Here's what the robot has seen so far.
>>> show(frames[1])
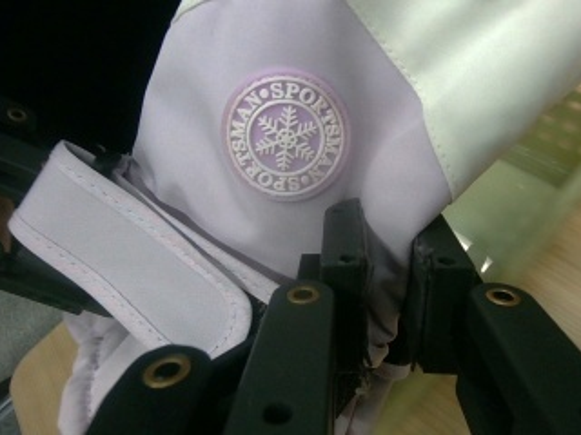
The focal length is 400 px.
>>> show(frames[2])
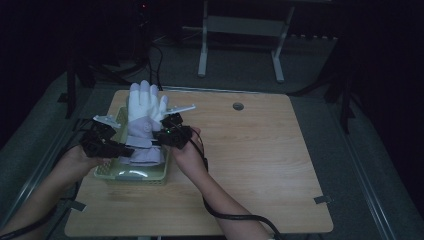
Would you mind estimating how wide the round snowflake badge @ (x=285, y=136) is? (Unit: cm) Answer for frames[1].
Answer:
2.7 cm
